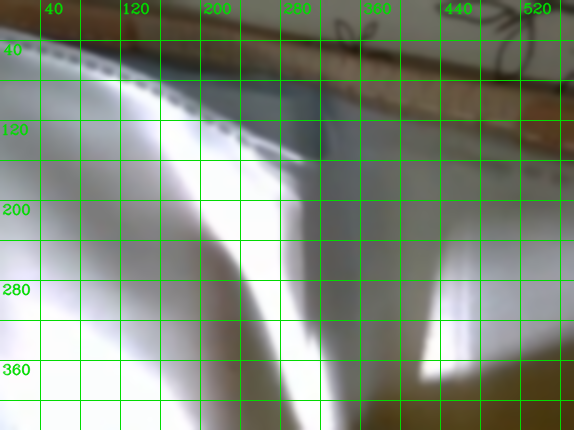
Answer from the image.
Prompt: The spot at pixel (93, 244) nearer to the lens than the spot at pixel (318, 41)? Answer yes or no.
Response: No

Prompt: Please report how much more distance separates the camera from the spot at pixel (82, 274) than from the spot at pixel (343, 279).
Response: 0.9 inches

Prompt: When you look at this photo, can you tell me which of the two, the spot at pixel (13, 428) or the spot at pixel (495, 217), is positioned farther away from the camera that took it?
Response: The spot at pixel (13, 428)

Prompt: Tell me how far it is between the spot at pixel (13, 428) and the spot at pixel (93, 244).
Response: 1.9 inches

